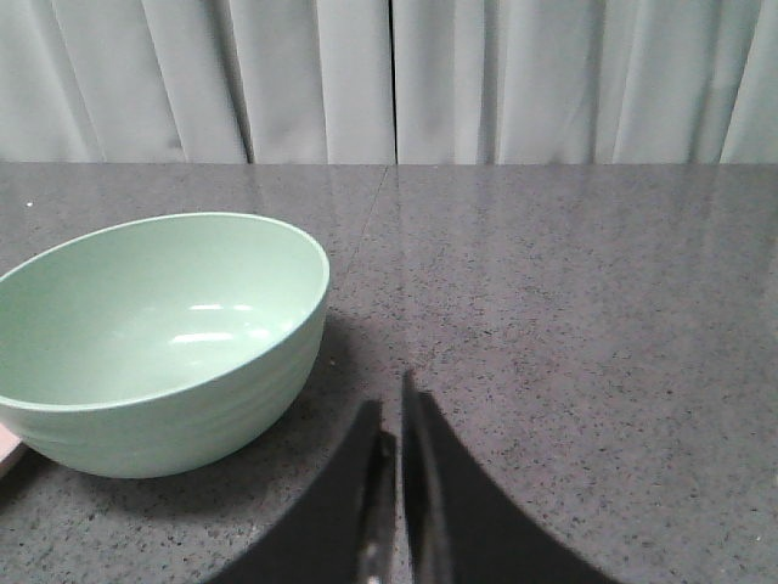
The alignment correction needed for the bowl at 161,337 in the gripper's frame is 16.4 cm left and 11.8 cm down.
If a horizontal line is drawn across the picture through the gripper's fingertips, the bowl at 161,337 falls above it.
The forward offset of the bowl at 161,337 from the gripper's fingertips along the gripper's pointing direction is 28.5 cm.
